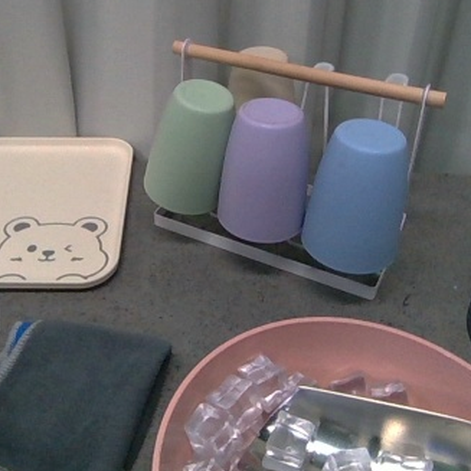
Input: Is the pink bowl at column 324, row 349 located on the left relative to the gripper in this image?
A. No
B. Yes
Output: A
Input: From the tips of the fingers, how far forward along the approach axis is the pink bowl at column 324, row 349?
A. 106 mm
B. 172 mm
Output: B
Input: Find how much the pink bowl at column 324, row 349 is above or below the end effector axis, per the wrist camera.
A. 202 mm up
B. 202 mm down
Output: B
